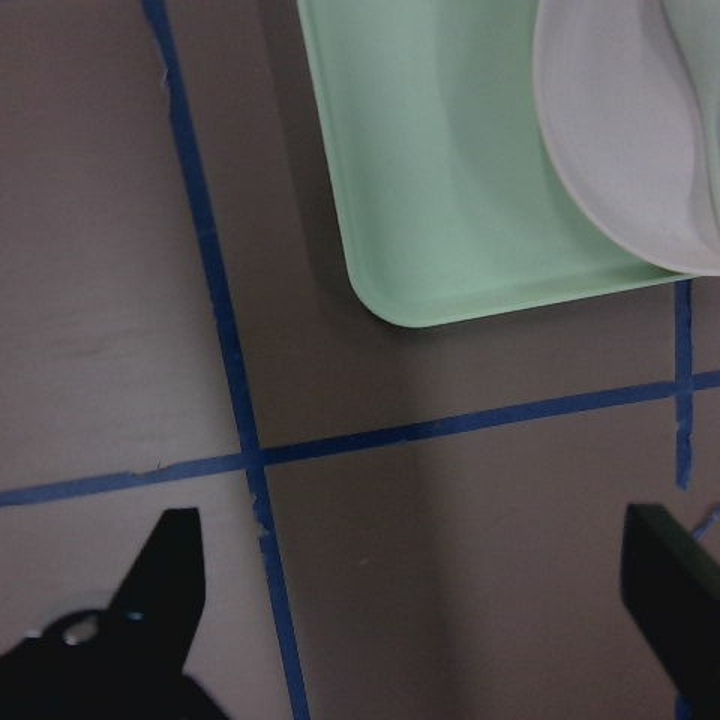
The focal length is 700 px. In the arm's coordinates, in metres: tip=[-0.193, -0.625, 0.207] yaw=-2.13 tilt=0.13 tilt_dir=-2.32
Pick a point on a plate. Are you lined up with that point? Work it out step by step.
Plate: pixel (620, 120)
Spot straight below the gripper: (341, 343)
Gap right in the image ≈ 0.137 m
Gap up in the image ≈ 0.107 m
Image right, in the arm's axes = (cos(yaw), sin(yaw)) = (cos(-2.13), sin(-2.13)) = (-0.531, -0.848)
Image up, in the arm's axes = (-sin(yaw), cos(yaw)) = (0.848, -0.531)
Move = gap right * image right + gap up * image up = 0.137 * (-0.531, -0.848) + 0.107 * (0.848, -0.531) = (0.018, -0.173) m
Goal = tip + move = (-0.193, -0.625) + (0.018, -0.173) = (-0.175, -0.798) m
Length of the move = sqrt(0.018^2 + (-0.173)^2) = 0.174 m
Lined up (within 0.02 m)? 0.174 >= 0.02, so no
